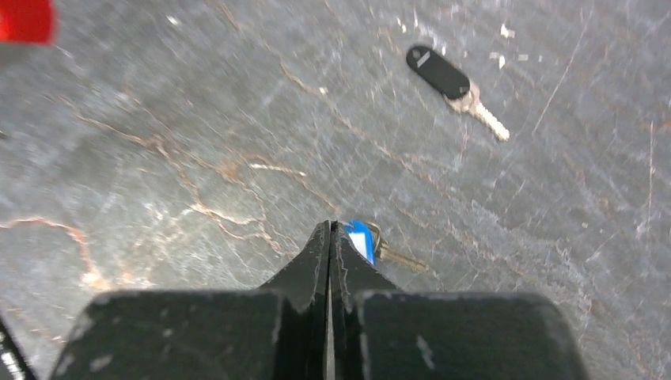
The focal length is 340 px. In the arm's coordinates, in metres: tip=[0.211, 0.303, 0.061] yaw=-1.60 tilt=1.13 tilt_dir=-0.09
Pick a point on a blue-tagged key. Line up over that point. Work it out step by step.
Blue-tagged key: pixel (357, 229)
Going straight down, the gripper lands at: (320, 240)
Offset right in the image ≈ 0.020 m
Offset up in the image ≈ 0.006 m
Image right, in the arm's axes = (cos(yaw), sin(yaw)) = (cos(-1.60), sin(-1.60)) = (-0.029, -1.000)
Image up, in the arm's axes = (-sin(yaw), cos(yaw)) = (1.000, -0.029)
Move = offset right * image right + offset up * image up = 0.020 * (-0.029, -1.000) + 0.006 * (1.000, -0.029) = (0.005, -0.020) m
Target = tip + move = (0.211, 0.303) + (0.005, -0.020) = (0.216, 0.283) m
Length of the move = sqrt(0.005^2 + (-0.020)^2) = 0.021 m
Lined up before the move (within 0.02 m)? 0.021 >= 0.02, so no
